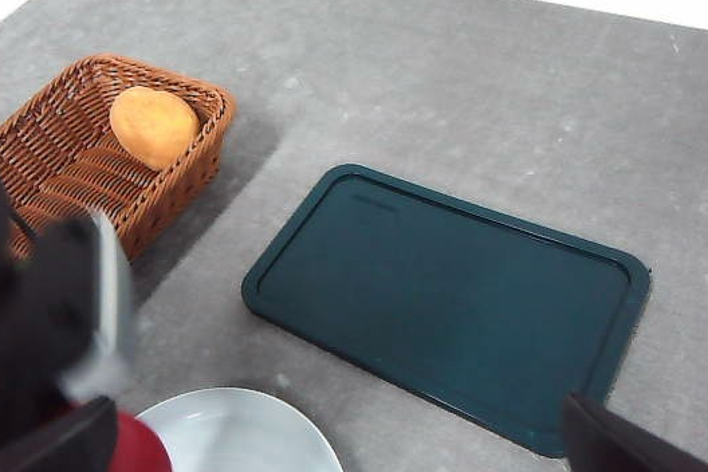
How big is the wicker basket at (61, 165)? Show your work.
Real size ≈ 18.8 cm
Edges: (9, 117), (207, 183)
Apparent size = √((207 − 9)² + (183 − 117)²) = 209 px
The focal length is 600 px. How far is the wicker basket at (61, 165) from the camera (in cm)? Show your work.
Distance from the camera = focal length × real size / apparent size = 600 × 18.8 / 209 = 54.0 cm
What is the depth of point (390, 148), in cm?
54.7
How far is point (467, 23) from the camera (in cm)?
63.7
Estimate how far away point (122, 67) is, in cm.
57.4
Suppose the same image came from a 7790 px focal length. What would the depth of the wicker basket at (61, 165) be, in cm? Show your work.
Distance from the camera = focal length × real size / apparent size = 7790 × 18.8 / 209 = 700.7 cm
